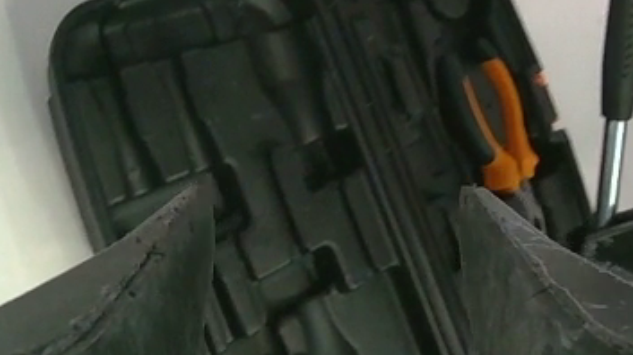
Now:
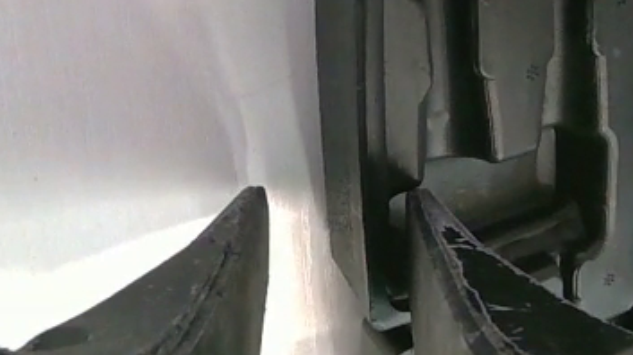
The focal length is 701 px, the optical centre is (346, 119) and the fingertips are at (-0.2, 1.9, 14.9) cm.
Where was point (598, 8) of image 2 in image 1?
[198, 101]
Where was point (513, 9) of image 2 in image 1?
[150, 106]
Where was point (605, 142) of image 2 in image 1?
[231, 166]
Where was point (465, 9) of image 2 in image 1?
[126, 111]
